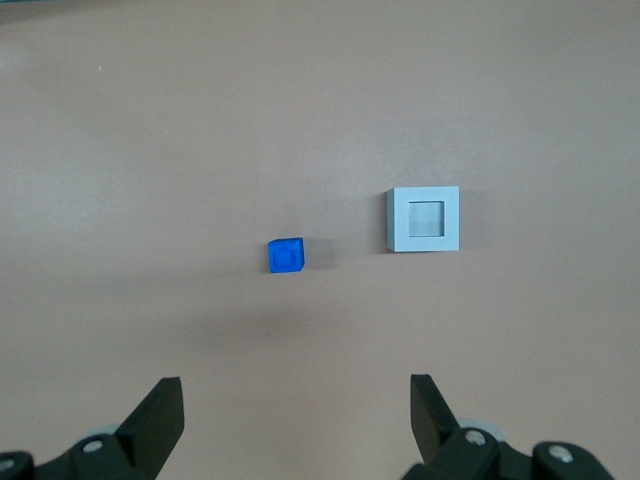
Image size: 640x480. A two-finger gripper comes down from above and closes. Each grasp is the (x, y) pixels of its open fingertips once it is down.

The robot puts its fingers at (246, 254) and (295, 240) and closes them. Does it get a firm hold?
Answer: No

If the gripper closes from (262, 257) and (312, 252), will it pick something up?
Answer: Yes

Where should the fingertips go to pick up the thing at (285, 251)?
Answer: [[265, 255], [309, 253]]

